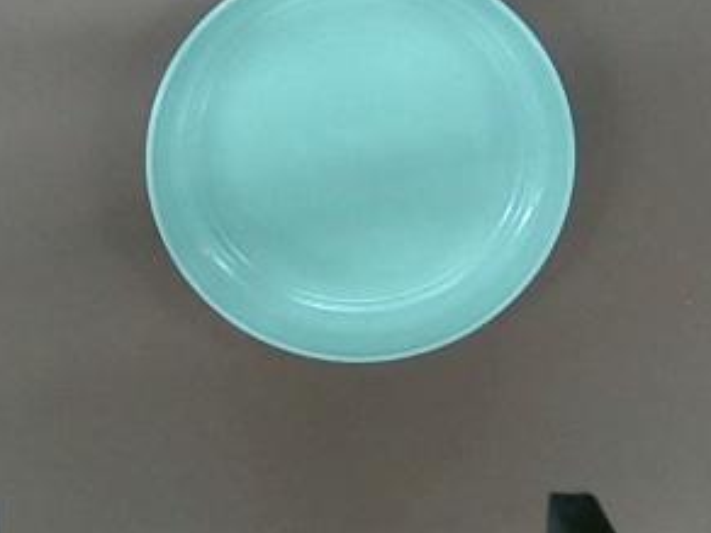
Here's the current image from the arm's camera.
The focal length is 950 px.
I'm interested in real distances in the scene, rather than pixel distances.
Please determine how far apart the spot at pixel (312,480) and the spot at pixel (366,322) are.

11 cm

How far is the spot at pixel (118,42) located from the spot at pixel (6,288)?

14 cm

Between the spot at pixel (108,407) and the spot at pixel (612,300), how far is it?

27 cm

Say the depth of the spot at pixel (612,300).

49 cm

